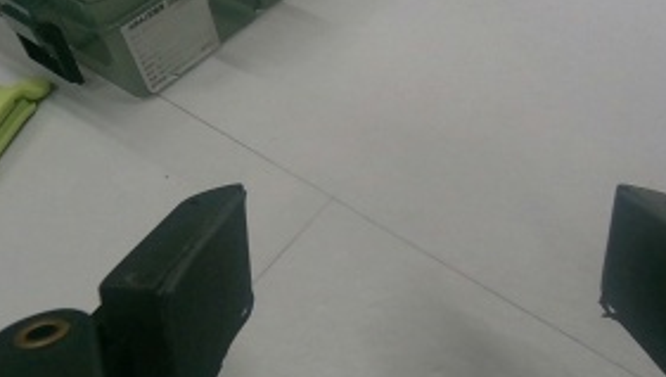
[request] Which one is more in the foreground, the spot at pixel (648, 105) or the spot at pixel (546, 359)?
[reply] the spot at pixel (546, 359)
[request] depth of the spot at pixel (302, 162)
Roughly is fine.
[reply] 17 centimeters
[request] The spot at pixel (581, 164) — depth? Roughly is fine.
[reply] 16 centimeters
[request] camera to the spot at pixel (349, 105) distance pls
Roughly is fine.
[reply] 19 centimeters
